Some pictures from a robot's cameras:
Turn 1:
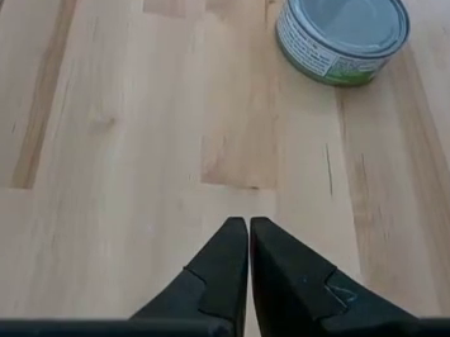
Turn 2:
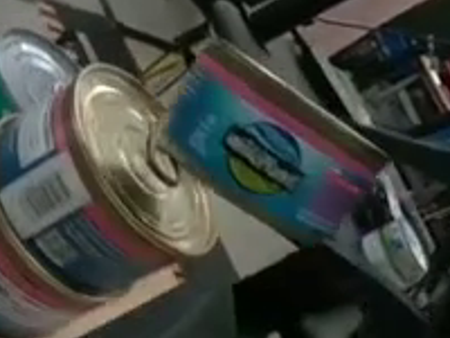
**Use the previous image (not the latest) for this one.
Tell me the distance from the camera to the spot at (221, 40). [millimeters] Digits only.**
280

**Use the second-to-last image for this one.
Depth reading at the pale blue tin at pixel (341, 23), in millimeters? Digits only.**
266

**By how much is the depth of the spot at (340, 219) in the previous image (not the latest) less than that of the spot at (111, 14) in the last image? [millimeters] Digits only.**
3063

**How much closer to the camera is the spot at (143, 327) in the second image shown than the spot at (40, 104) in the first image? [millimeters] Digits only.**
142

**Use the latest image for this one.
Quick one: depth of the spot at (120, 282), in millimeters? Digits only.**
300

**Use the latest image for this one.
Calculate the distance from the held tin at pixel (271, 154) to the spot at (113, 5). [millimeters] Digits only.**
3214

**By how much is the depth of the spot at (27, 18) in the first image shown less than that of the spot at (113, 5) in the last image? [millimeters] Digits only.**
3111

